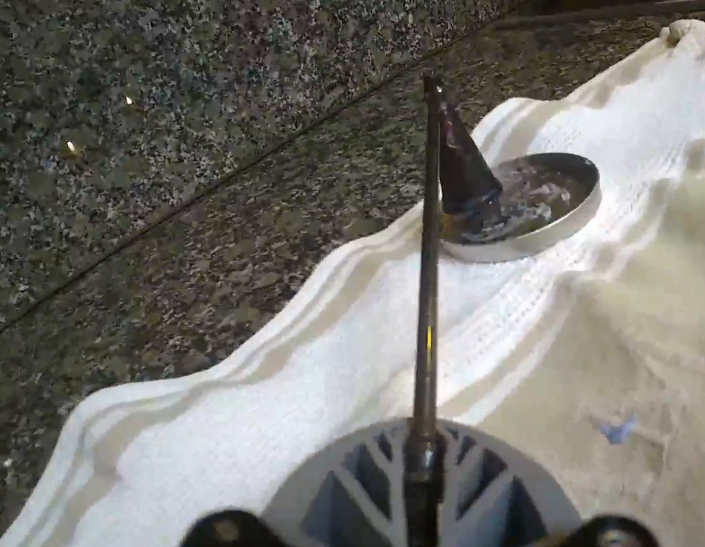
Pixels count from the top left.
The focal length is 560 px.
How far into the scene is the round metal lid located at (532, 200), counting from the camera? Answer: 9.6 inches
What distance is point (214, 472) from the camera at? Answer: 7.5 inches
Tell me the distance from the camera to point (98, 421). Answer: 8.5 inches
How far is point (381, 516) located from the round metal lid located at (532, 200)? Answer: 7.4 inches
How far away does point (245, 381) sit from the point where this was shot? Answer: 9.3 inches
Quick one: depth of point (427, 422)? Answer: 4.6 inches
Relative to the camera, is point (381, 516) farther off than point (488, 144)? Return a boolean. Answer: false
Depth of point (571, 111) from the viewer? Answer: 12.0 inches
